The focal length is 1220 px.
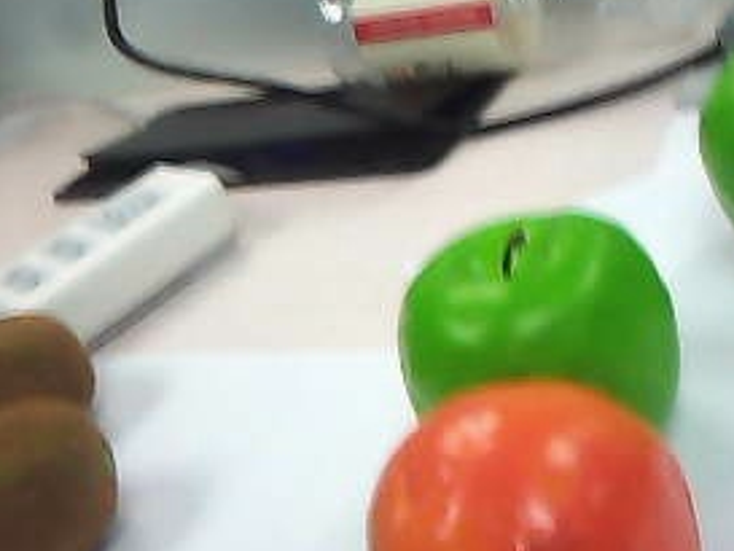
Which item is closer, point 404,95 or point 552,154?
point 552,154

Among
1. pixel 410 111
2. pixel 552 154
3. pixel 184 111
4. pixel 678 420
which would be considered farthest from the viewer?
pixel 184 111

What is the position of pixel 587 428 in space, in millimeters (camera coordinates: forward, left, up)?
(265, -48, -33)

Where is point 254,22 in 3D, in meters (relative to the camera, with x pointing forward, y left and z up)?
(0.777, 0.072, 0.161)

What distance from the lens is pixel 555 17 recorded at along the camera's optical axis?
610mm

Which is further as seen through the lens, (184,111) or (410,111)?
(184,111)

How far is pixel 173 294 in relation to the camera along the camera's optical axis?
1.862 feet

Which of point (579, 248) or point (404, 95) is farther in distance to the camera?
point (404, 95)

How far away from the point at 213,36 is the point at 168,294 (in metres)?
0.283

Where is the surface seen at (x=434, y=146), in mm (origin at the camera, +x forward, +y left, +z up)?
(584, -32, 62)

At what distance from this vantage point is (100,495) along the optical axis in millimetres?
411

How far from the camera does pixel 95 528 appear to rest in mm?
410

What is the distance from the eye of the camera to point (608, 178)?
0.504 metres

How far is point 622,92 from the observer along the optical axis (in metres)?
0.560

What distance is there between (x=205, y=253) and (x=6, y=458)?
0.191 meters

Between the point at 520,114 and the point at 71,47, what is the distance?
40.3cm

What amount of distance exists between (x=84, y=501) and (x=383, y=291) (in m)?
0.147

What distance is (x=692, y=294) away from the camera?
0.414 m

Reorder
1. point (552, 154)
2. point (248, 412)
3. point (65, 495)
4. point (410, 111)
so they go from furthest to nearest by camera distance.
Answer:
point (410, 111) > point (552, 154) > point (248, 412) > point (65, 495)

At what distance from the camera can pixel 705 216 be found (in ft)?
1.480

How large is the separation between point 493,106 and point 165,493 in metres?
0.272

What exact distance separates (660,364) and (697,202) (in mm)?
149

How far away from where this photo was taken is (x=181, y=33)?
0.811 metres
